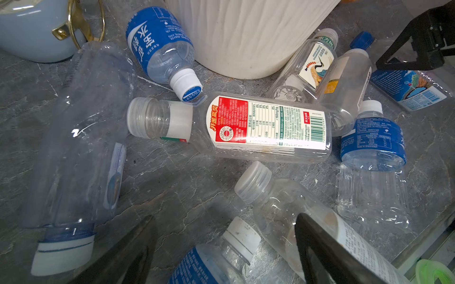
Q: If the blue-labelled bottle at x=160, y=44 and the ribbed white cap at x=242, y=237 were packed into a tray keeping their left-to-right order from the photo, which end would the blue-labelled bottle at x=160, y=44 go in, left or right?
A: Left
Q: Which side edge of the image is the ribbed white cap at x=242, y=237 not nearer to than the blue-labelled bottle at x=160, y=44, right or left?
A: Left
